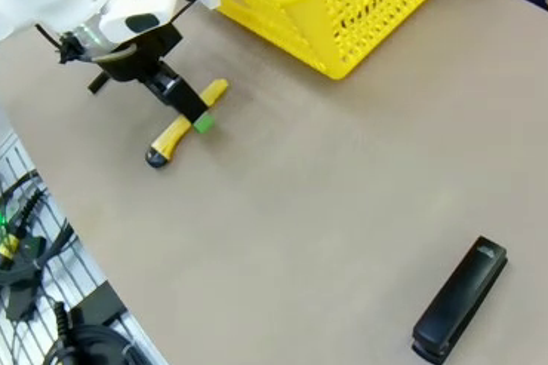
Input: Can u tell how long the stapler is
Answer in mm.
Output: ~119 millimeters
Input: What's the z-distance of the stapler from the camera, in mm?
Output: ~438 millimeters
